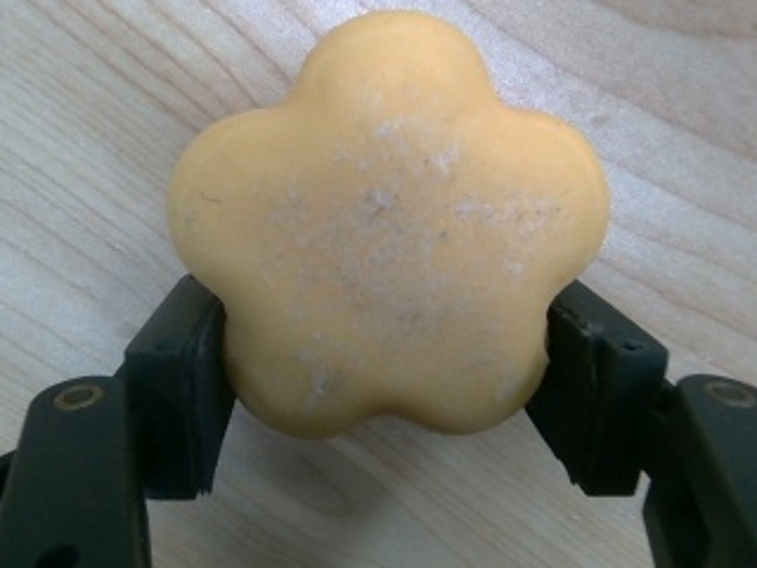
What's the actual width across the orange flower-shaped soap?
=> 5.9 cm.
